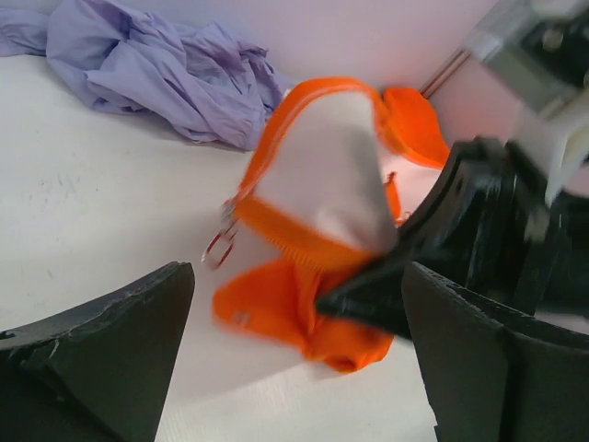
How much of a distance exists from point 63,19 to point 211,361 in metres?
0.482

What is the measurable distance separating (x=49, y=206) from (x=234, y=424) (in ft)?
1.119

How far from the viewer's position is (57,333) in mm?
74

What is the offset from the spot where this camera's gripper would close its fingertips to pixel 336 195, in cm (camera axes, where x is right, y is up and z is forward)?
(2.3, 3.4, 5.3)

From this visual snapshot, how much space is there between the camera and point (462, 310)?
92mm

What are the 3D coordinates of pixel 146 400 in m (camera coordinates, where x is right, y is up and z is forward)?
(-0.044, -0.052, 0.106)

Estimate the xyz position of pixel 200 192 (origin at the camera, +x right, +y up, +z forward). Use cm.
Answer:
(-14.2, 4.8, 54.2)

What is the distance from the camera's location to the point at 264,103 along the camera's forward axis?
68.4 centimetres

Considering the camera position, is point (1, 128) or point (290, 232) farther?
point (1, 128)

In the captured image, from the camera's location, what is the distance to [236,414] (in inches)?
16.40

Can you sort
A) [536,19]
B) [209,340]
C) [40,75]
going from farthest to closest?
[40,75], [209,340], [536,19]

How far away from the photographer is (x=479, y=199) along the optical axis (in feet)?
0.469

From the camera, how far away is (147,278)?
0.119 m

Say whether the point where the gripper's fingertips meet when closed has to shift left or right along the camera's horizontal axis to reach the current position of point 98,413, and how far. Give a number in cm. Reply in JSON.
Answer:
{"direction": "left", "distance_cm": 4.5}

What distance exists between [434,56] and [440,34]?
0.216 ft

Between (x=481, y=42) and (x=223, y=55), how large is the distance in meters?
0.517

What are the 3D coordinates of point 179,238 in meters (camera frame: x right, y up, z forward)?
(-0.157, -0.018, 0.491)

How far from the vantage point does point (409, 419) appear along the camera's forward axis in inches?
20.22

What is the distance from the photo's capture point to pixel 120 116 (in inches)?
21.42

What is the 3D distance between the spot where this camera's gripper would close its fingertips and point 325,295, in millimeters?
66

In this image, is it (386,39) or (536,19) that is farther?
(386,39)

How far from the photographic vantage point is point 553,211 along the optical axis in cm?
13.0

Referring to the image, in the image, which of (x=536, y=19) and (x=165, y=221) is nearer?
(x=536, y=19)

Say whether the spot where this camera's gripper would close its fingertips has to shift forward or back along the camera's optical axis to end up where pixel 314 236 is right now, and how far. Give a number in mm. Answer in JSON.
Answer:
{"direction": "forward", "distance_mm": 46}

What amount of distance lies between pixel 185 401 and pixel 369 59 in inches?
30.06

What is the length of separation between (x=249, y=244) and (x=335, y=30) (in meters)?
0.472

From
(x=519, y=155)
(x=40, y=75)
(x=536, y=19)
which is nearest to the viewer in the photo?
(x=536, y=19)
